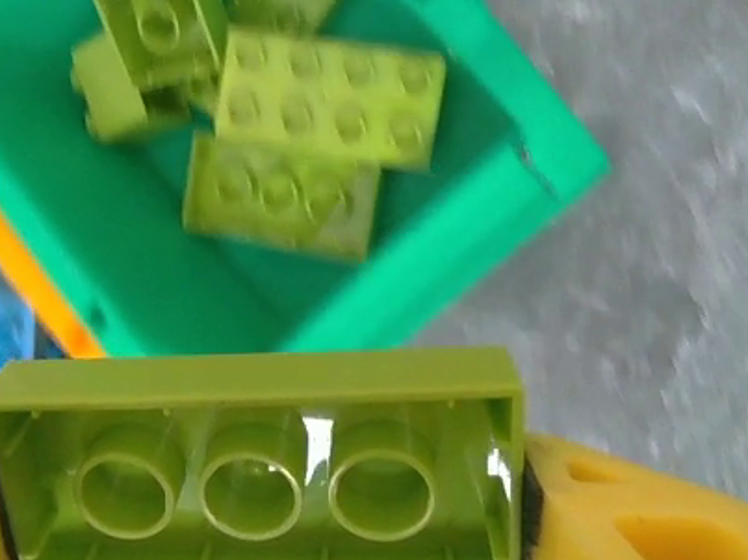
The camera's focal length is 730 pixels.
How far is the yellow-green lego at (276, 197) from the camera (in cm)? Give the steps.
Physical size ≈ 6.3 cm
Edge pixels: (188, 181), (374, 215)
Apparent size = √((374 − 188)² + (215 − 181)²) = 189 px
Distance = focal length × physical size ÷ apparent size = 730 × 6.3 ÷ 189 = 24.3 cm
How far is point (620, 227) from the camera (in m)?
0.211
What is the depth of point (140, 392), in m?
0.084
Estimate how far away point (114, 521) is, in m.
0.088
